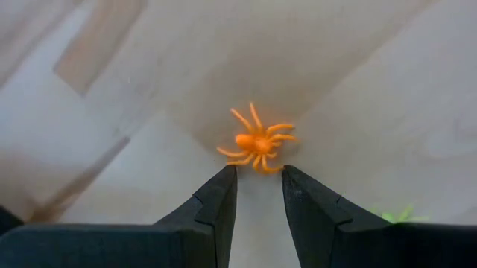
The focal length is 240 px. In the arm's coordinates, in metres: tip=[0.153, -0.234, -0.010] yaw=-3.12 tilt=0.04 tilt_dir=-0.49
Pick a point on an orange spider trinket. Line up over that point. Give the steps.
Orange spider trinket: pixel (256, 141)
Going straight down, the gripper lands at: (262, 175)
Gap right in the image ≈ -0.004 m
Gap up in the image ≈ 0.018 m
Image right, in the arm's axes = (cos(yaw), sin(yaw)) = (cos(-3.12), sin(-3.12)) = (-1.000, -0.022)
Image up, in the arm's axes = (-sin(yaw), cos(yaw)) = (0.022, -1.000)
Move = gap right × image right + gap up × image up = -0.004 × (-1.000, -0.022) + 0.018 × (0.022, -1.000) = (0.004, -0.018) m
Goal = tip + move = (0.153, -0.234) + (0.004, -0.018) = (0.157, -0.252) m
Length of the move = √(0.004² + (-0.018)²) = 0.018 m
Lined up before the move (within 0.02 m)? 0.018 < 0.02, so yes
